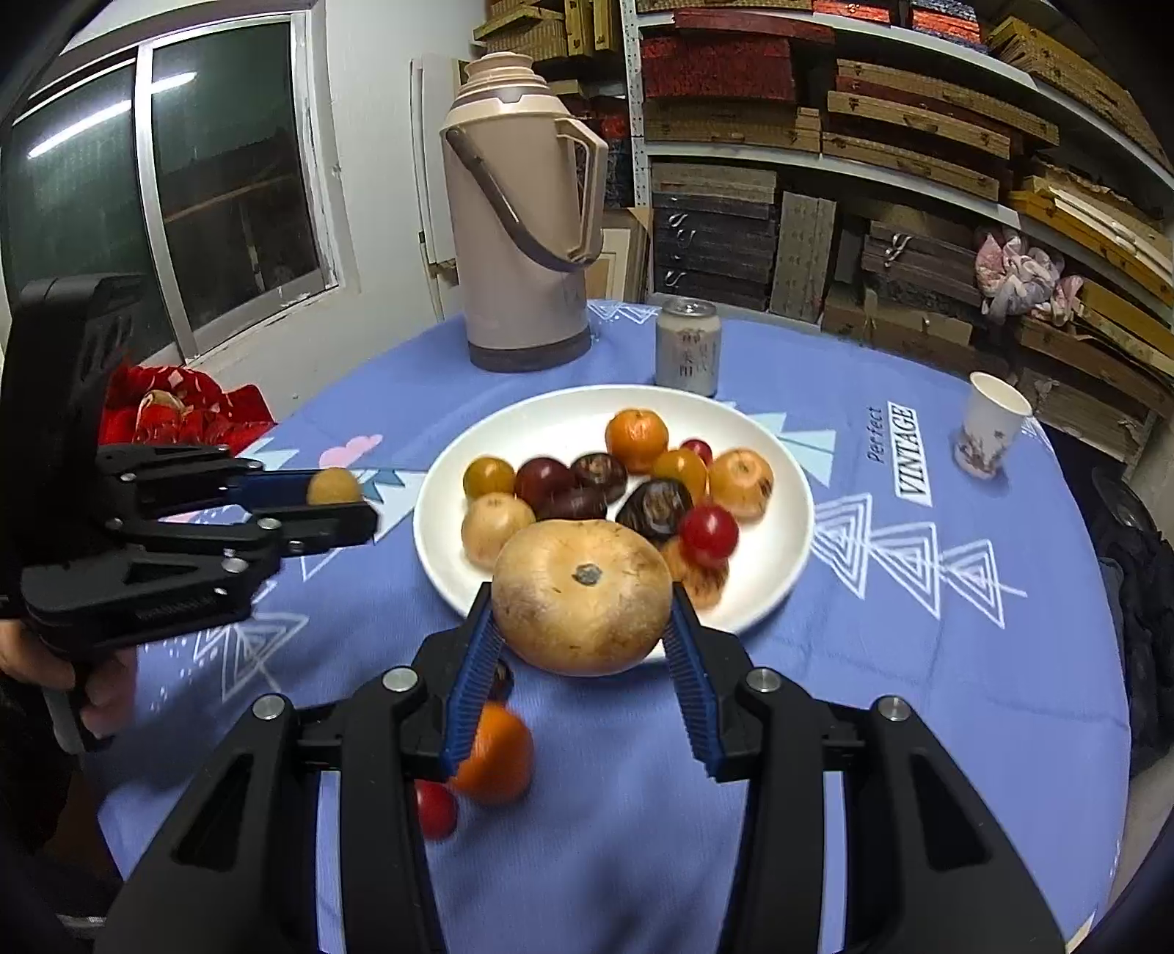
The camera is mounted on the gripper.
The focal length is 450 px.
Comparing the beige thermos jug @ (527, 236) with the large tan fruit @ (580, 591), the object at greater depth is the beige thermos jug.
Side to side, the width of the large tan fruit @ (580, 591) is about 4.2 cm.
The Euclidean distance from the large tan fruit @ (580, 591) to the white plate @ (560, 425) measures 28.7 cm.
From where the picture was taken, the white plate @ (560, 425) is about 37.5 cm away.
